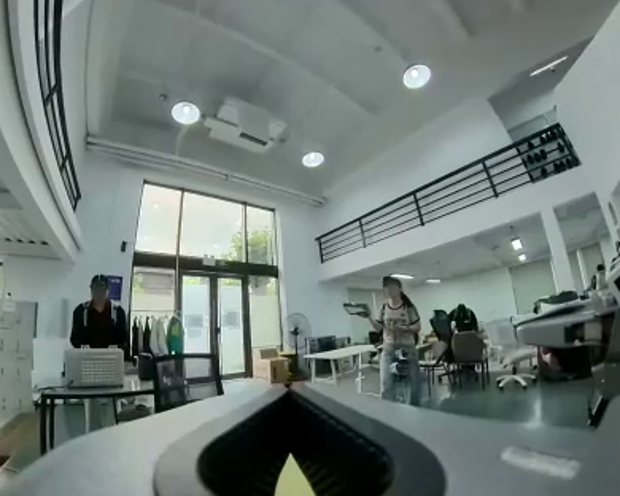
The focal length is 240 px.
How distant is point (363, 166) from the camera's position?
624.3cm

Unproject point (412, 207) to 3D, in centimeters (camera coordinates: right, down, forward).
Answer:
(218.9, -87.8, 501.4)

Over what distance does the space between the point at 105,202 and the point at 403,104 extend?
668.5 centimetres

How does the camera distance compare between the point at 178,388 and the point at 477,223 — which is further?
the point at 477,223

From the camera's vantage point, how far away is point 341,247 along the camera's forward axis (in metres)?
6.35

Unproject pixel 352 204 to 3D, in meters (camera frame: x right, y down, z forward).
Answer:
(1.105, -1.146, 6.287)

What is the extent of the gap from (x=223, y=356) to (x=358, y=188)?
5203mm

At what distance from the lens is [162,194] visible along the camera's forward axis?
4694 millimetres

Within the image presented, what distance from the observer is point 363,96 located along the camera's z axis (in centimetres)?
486.6

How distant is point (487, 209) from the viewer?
3844 millimetres

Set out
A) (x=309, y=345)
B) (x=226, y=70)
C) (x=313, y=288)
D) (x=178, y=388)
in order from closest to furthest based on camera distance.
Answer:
(x=178, y=388)
(x=226, y=70)
(x=309, y=345)
(x=313, y=288)

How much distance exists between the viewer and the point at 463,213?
13.674ft

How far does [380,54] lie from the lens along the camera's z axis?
3.94m

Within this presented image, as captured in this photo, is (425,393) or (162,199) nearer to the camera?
(425,393)

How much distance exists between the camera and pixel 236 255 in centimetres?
547.5

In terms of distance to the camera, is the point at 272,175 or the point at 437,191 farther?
the point at 272,175

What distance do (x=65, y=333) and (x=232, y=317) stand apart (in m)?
3.27

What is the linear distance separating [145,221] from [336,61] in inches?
195.07

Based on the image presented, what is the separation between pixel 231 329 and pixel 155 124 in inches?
193.18

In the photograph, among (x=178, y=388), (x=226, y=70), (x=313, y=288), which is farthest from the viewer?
(x=313, y=288)

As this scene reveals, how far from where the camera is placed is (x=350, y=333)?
685.3cm

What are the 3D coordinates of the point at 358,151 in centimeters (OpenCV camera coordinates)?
(130.4, -255.2, 622.3)

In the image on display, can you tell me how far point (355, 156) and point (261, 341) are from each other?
529.6cm
